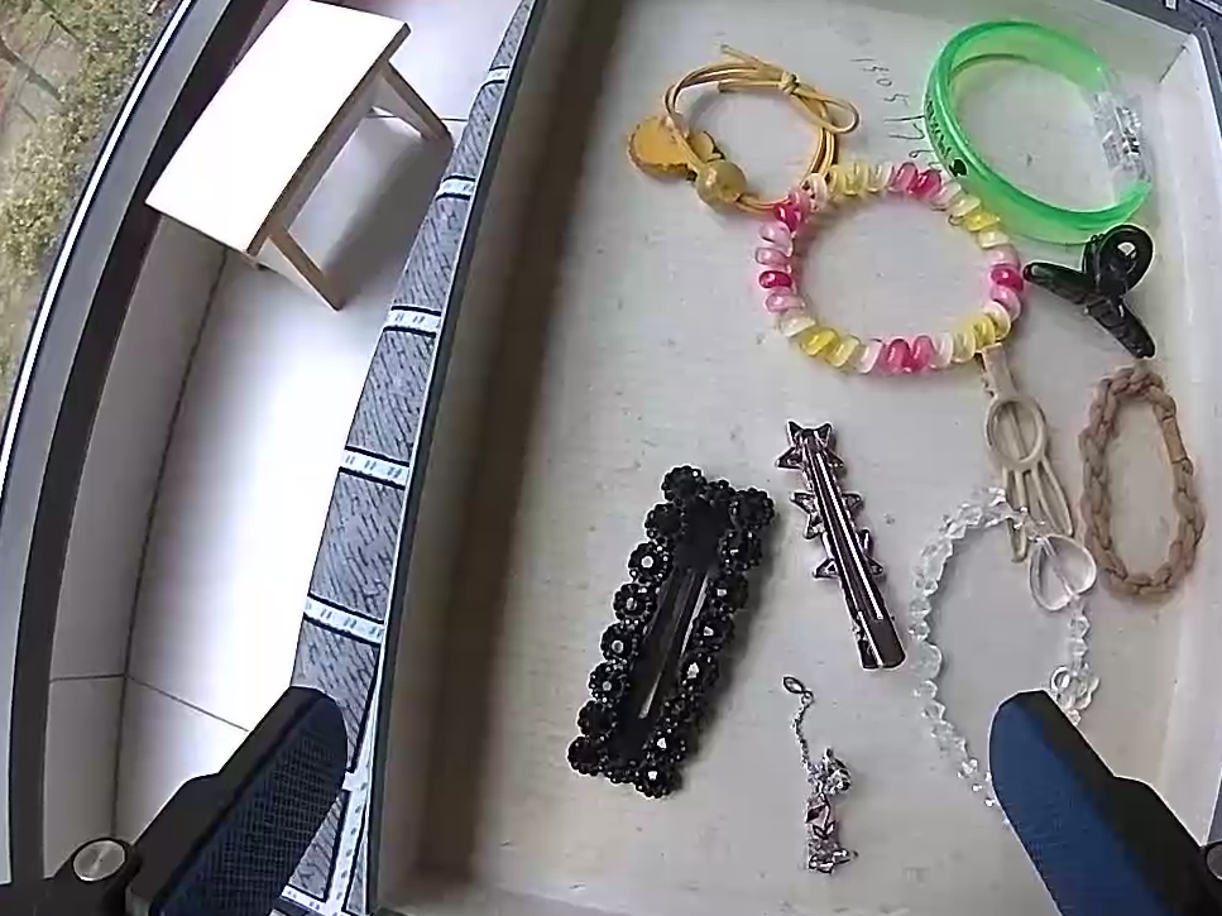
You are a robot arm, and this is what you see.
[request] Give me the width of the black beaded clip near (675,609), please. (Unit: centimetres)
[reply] I'd put it at 2.7 cm.
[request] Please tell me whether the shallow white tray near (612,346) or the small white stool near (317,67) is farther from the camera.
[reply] It would be the small white stool.
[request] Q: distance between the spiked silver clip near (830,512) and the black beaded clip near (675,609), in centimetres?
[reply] Best guess: 4.5 cm.
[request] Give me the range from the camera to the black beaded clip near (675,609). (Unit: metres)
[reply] 0.189 m, roughly.
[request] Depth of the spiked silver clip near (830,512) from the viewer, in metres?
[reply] It's 0.190 m away.
